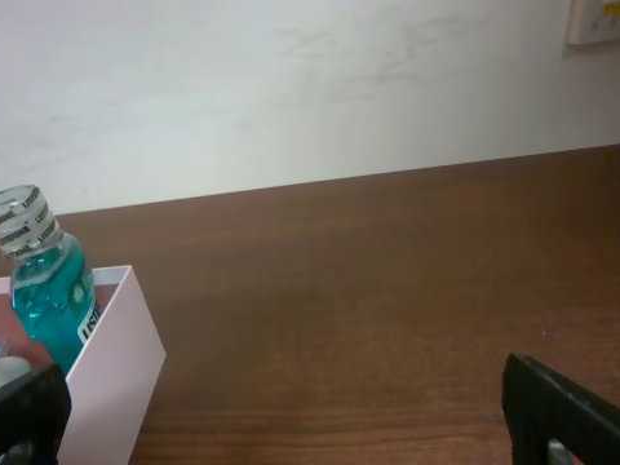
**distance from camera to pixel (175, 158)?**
roughly 59.9 centimeters

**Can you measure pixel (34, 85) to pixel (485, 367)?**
roughly 62.5 centimeters

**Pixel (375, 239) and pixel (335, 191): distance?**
roughly 13.7 centimeters

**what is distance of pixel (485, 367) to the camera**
roughly 30.6 centimeters

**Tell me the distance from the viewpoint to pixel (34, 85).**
roughly 53.6 centimeters

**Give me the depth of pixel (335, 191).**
roughly 58.4 centimeters

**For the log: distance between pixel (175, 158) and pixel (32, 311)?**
roughly 42.2 centimeters

